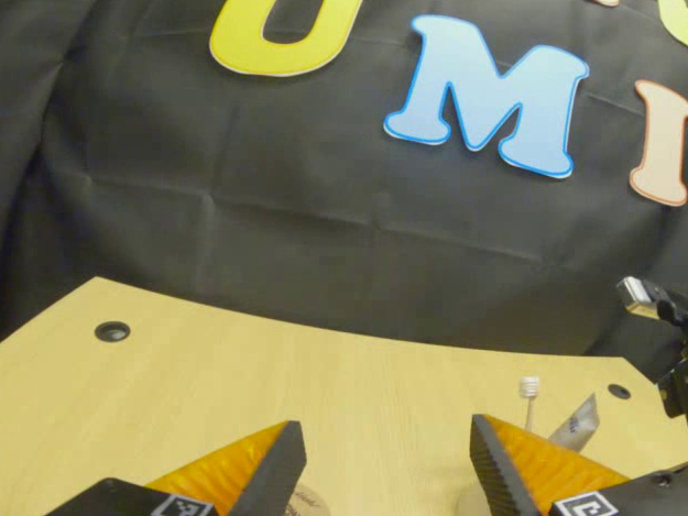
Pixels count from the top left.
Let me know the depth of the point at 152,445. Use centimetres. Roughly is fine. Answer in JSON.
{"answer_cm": 31}
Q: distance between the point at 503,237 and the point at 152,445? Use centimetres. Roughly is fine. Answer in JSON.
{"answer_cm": 74}
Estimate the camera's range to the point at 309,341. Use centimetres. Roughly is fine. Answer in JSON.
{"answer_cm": 62}
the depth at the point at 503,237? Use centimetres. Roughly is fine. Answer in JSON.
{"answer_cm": 69}
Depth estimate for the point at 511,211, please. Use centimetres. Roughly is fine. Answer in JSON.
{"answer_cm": 68}
